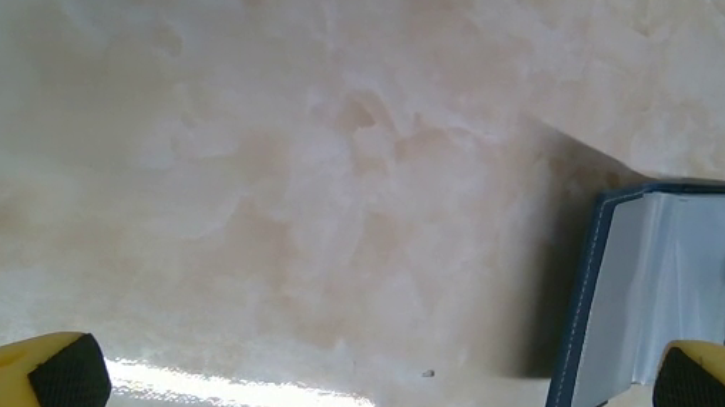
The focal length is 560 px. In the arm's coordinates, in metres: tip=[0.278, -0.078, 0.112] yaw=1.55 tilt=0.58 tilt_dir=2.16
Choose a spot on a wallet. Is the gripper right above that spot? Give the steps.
Wallet: pixel (663, 276)
Spot straight below the gripper: (229, 228)
Error right in the picture ≈ 0.203 m
Error up in the picture ≈ -0.044 m
Picture right, in the arm's axes = (cos(yaw), sin(yaw)) = (cos(1.55), sin(1.55)) = (0.021, 1.000)
Picture up, in the arm's axes = (-sin(yaw), cos(yaw)) = (-1.000, 0.021)
Move = error right · picture right + error up · picture up = 0.203 · (0.021, 1.000) + (-0.044) · (-1.000, 0.021) = (0.048, 0.202) m
Goal = tip + move = (0.278, -0.078) + (0.048, 0.202) = (0.326, 0.124) m
Distance to move = √(0.048² + 0.202²) = 0.208 m
Lined up (within 0.02 m)? 0.208 ≥ 0.02, so no
